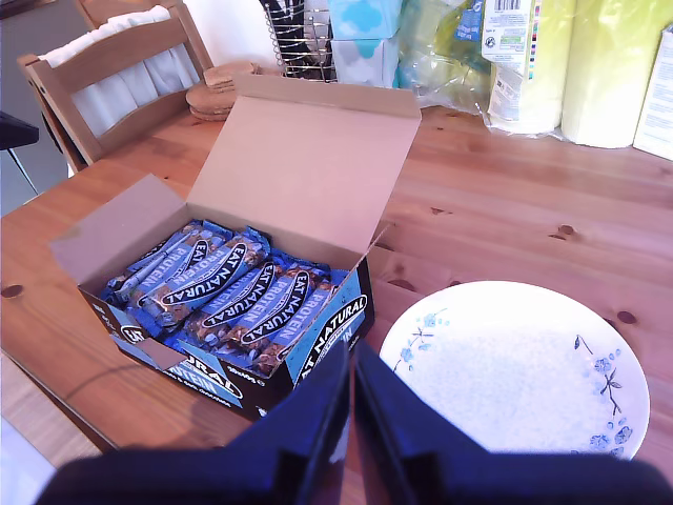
Operator: In terms of distance from the camera, by what margin does the desk at 505,221 exceed the plate at 515,372?
Robot: around 6.4 inches
Operator: Compute the norm of the vector from the carton box at 226,305 to the plate at 515,372.
Robot: around 10.2 inches
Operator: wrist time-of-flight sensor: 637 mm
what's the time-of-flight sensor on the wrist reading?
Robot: it's reading 637 mm.
Operator: So is the carton box at 226,305 further from the camera than 30 inches, would you say? True or false?
Robot: false
Operator: I'd like to know which is nearer the camera: point 83,40 or point 510,17.
Robot: point 510,17
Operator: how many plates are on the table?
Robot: just one
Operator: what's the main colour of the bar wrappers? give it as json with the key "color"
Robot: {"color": "blue"}
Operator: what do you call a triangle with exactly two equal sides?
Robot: it's called an isosceles triangle.
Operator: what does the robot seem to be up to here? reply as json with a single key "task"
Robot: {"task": "moving snack bars from the open box to the plate"}
